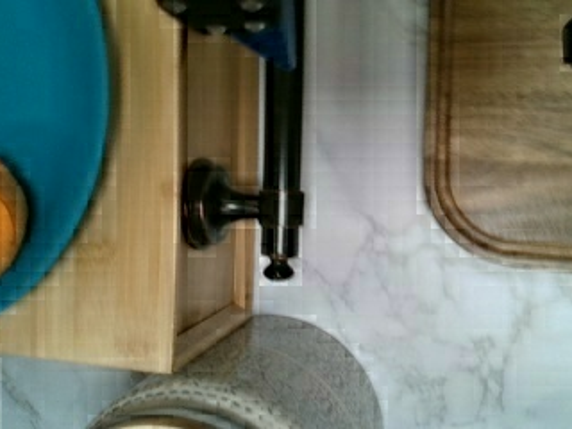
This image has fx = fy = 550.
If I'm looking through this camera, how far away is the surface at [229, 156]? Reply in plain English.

The camera sees the surface at [229, 156] at a depth of 35.6 centimetres.

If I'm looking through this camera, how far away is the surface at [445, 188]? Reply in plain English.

The camera sees the surface at [445, 188] at a depth of 34.5 centimetres.

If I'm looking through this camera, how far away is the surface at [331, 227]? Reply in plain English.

The camera sees the surface at [331, 227] at a depth of 38.0 centimetres.

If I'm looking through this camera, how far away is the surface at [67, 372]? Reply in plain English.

The camera sees the surface at [67, 372] at a depth of 43.0 centimetres.

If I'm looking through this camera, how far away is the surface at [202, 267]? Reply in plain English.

The camera sees the surface at [202, 267] at a depth of 32.3 centimetres.

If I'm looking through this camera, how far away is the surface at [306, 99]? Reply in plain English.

The camera sees the surface at [306, 99] at a depth of 38.1 centimetres.

